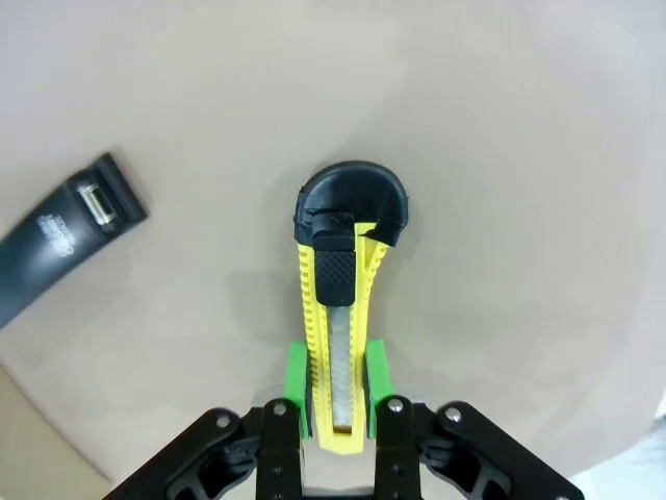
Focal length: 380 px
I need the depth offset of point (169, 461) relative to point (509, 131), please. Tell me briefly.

About -4.7 centimetres.

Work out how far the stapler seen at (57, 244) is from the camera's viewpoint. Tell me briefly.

About 11.0 centimetres from the camera.

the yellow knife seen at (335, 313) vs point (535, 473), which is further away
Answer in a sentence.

The yellow knife seen at (335, 313) lies farther out.

